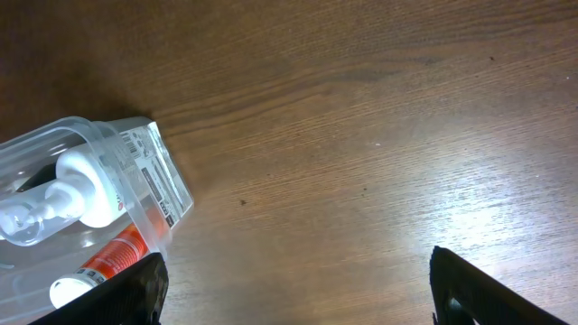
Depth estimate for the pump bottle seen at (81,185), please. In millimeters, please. About 198 mm
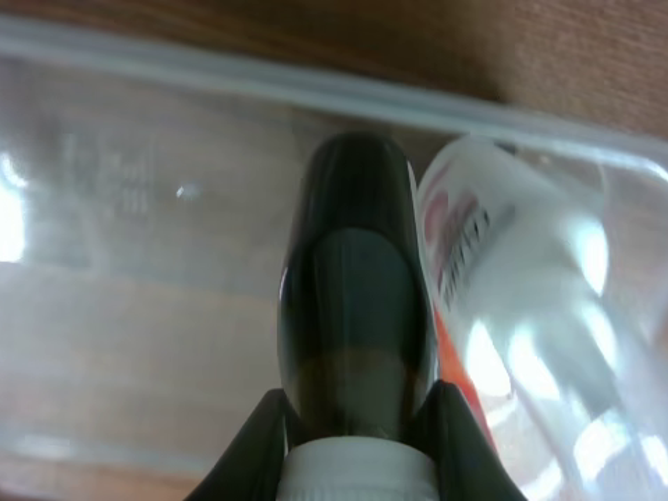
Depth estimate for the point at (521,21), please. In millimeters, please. About 185 mm
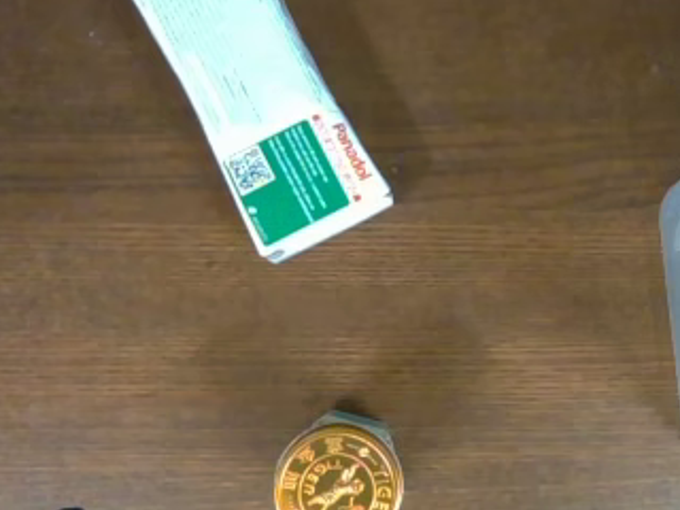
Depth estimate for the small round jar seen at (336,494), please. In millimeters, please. About 207 mm
